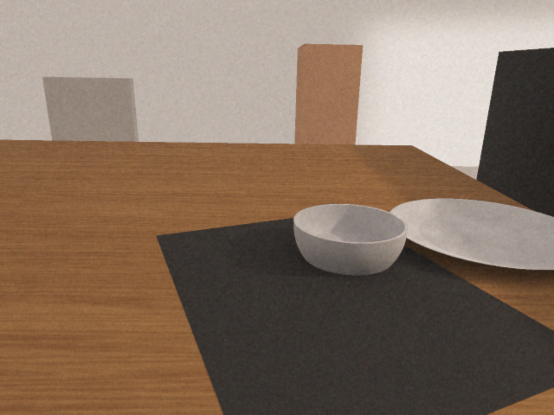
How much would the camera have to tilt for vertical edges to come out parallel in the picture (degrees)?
19°.

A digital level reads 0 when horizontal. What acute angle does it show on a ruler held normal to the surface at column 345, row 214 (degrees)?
7°.

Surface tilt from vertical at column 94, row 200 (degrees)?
90°.

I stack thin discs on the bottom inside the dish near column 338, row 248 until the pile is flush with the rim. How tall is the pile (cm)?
3.3 cm.

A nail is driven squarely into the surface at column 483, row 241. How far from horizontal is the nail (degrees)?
90°.

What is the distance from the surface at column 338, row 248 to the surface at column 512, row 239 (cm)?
24.6 cm.

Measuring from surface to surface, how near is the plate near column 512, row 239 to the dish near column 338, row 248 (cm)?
0.7 cm.

